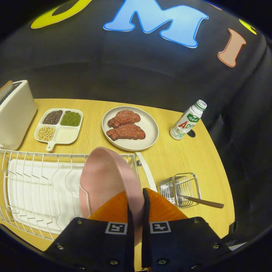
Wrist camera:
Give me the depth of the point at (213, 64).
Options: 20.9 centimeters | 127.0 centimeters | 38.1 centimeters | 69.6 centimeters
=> 38.1 centimeters
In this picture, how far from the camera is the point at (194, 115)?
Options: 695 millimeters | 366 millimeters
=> 366 millimeters
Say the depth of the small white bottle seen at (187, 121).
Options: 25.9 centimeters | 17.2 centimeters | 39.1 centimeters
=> 39.1 centimeters
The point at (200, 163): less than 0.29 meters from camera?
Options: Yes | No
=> No
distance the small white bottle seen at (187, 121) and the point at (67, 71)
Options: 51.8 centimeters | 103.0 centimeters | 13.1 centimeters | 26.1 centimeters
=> 51.8 centimeters
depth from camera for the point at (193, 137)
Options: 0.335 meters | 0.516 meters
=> 0.516 meters
